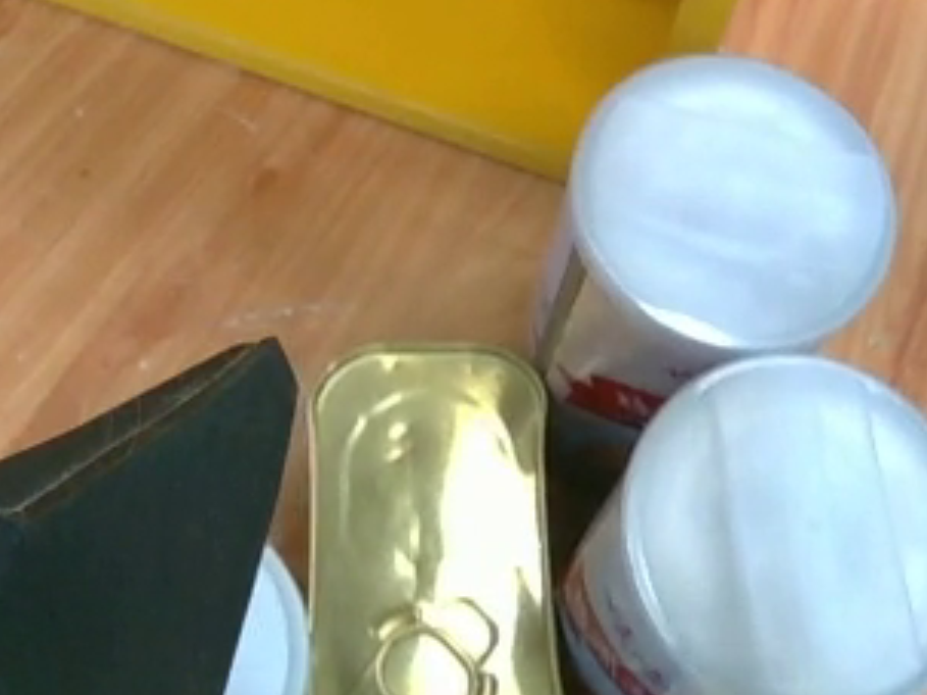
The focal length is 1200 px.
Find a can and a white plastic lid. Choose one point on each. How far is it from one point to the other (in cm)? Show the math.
Can: pixel (432, 672), depth ≈ 24.9 cm
White plastic lid: pixel (732, 197), depth ≈ 23.3 cm
Gap in the image plane ≈ 11.6 cm
Depth gap = 24.9 − 23.3 = 1.6 cm
Distance = √(gap in the image plane² + depth gap²) = √(11.6² + 1.6²) = 11.7 cm
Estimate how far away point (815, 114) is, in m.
0.25
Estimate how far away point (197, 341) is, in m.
0.32
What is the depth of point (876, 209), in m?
0.24
